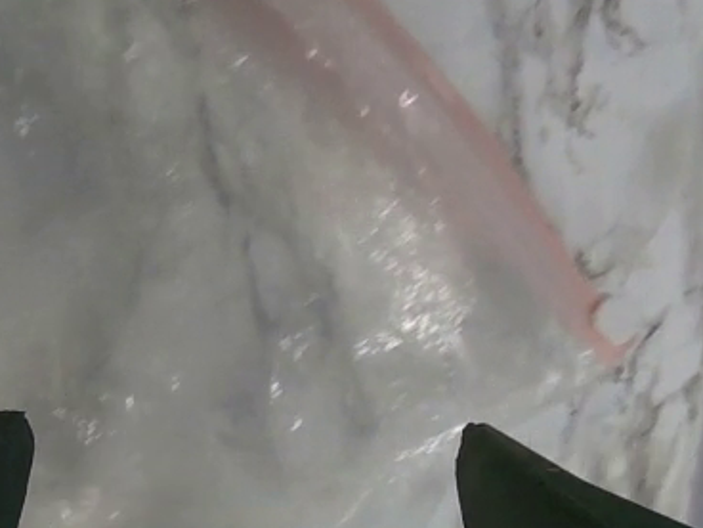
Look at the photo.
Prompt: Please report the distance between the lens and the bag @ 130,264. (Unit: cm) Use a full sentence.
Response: The bag @ 130,264 appears at a camera distance of 20.0 centimetres.

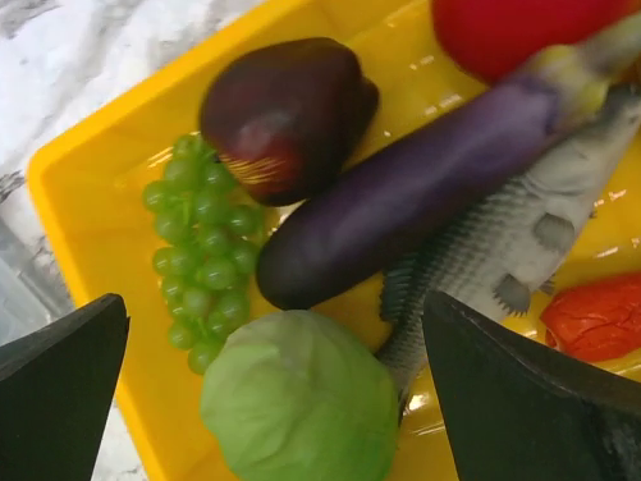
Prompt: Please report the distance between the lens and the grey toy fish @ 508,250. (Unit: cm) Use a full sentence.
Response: The grey toy fish @ 508,250 appears at a camera distance of 22.8 centimetres.

